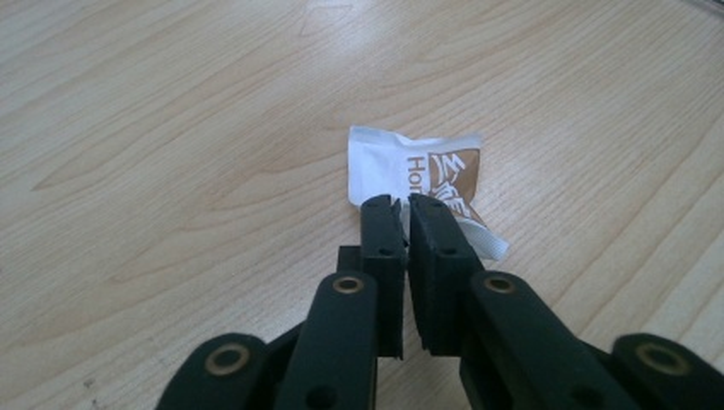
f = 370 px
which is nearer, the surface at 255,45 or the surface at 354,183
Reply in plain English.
Comparing the surface at 255,45 with the surface at 354,183, the nearer to the camera is the surface at 354,183.
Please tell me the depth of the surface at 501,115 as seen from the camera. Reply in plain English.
The distance from the camera to the surface at 501,115 is 14.7 cm.
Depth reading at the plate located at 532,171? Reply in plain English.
I can't find the plate in this picture.
